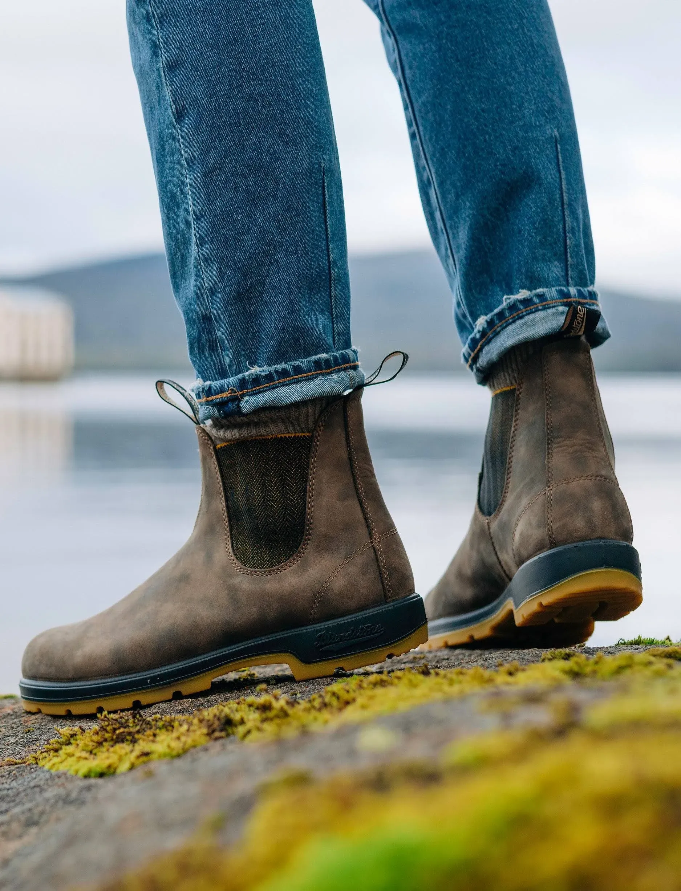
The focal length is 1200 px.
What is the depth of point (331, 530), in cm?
84.2
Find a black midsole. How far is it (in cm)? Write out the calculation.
Location: (272, 644)
Opposite edges: (22, 698), (425, 615)
Apparent size = sqrt((425 - 22)^2 + (698 - 615)^2) = 411 px
Physical size: about 28.7 cm
Depth = focal length * physical size / apparent size = 1200 * 28.7 / 411 = 83.8 cm
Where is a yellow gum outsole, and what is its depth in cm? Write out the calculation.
Location: (207, 678)
Opposite edges: (28, 710), (424, 639)
Apparent size = sqrt((424 - 28)^2 + (710 - 639)^2) = 402 px
Physical size: about 28.4 cm
Depth = focal length * physical size / apparent size = 1200 * 28.4 / 402 = 84.8 cm
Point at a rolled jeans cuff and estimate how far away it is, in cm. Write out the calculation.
Location: (279, 385)
Opposite edges: (199, 403), (359, 367)
Apparent size = sqrt((359 - 199)^2 + (403 - 367)^2) = 164 px
Physical size: about 11.0 cm
Depth = focal length * physical size / apparent size = 1200 * 11.0 / 164 = 80.5 cm
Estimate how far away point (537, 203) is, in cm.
82.5
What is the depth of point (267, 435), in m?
0.83
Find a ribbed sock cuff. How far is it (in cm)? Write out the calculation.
Location: (269, 421)
Opposite edges: (209, 434), (337, 397)
Apparent size = sqrt((337 - 209)^2 + (434 - 397)^2) = 133 px
Physical size: about 9.2 cm
Depth = focal length * physical size / apparent size = 1200 * 9.2 / 133 = 83.0 cm
